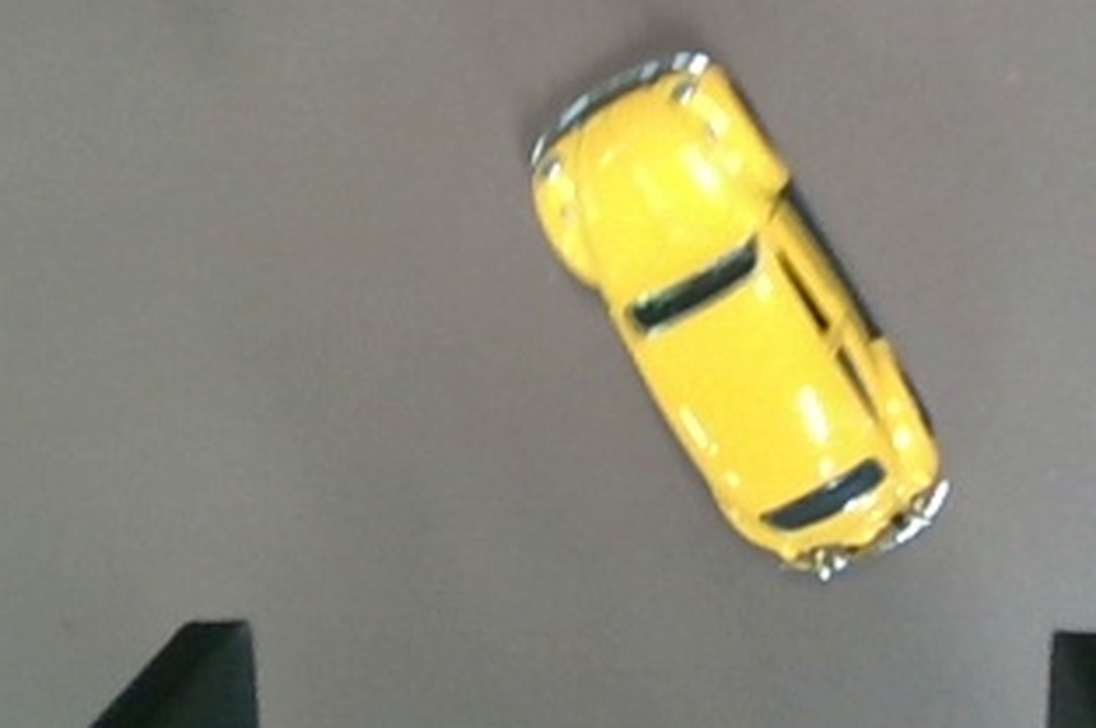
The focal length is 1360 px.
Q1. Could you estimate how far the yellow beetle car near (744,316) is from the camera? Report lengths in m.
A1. About 0.248 m.

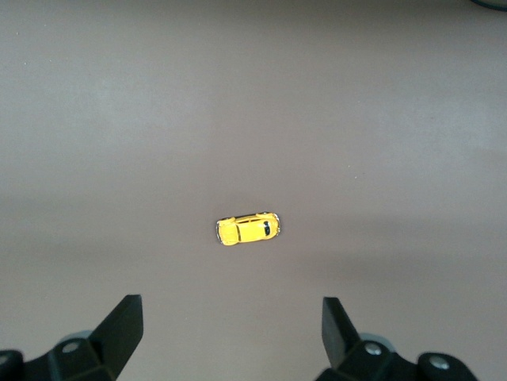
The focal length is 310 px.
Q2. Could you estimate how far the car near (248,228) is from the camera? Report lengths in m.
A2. About 0.518 m.

